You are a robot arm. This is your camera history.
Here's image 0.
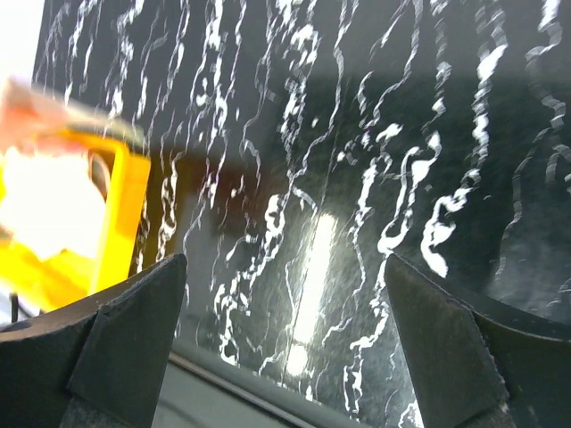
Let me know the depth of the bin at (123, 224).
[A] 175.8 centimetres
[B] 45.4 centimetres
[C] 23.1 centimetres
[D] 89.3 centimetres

[B] 45.4 centimetres

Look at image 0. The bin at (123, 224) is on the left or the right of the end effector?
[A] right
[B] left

[B] left

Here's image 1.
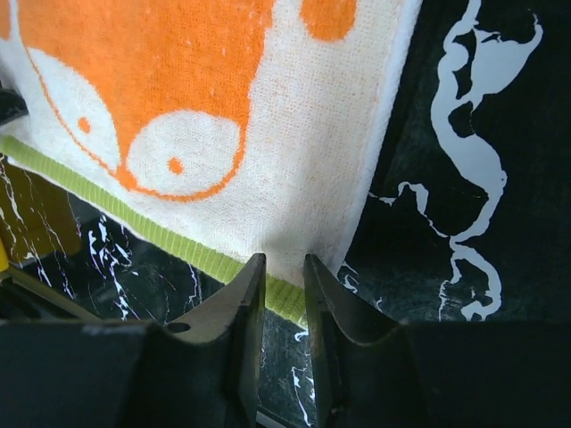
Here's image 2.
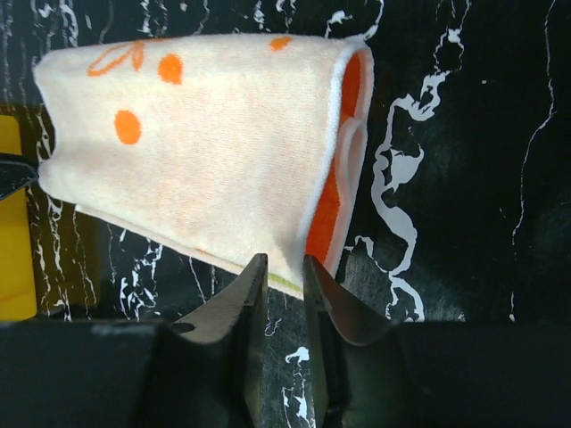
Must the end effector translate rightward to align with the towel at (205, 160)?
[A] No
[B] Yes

[A] No

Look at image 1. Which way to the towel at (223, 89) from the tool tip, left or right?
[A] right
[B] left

[B] left

